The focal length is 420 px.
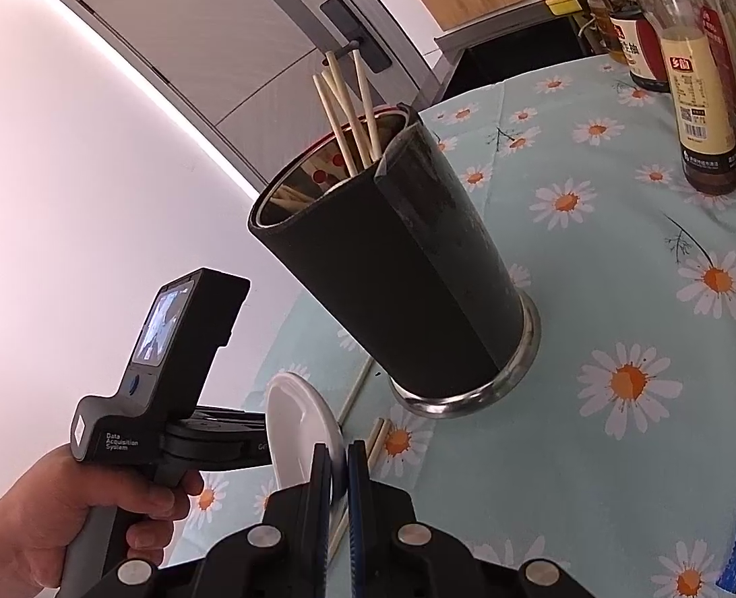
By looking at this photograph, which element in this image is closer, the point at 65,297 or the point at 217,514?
the point at 217,514

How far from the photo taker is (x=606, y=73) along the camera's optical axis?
443 millimetres

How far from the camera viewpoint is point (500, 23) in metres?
0.83

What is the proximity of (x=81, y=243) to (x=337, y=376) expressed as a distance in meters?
1.29

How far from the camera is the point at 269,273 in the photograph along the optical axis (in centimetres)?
177.3

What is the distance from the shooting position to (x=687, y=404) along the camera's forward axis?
0.17 m

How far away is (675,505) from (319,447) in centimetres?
17.2

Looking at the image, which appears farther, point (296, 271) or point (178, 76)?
point (178, 76)

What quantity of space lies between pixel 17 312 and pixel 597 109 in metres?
1.52

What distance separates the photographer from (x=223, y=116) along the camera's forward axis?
1.43 meters

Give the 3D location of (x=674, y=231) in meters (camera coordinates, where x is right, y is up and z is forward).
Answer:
(0.222, 0.057, 0.237)

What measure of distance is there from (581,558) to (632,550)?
0.086 ft

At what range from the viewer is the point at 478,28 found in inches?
34.90

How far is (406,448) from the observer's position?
25.7cm

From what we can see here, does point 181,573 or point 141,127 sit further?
point 141,127

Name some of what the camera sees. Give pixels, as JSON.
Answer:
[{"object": "white spoon", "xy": [302, 438]}]

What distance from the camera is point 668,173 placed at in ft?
0.90

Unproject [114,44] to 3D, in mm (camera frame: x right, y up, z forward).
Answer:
(-952, 1061, 1183)
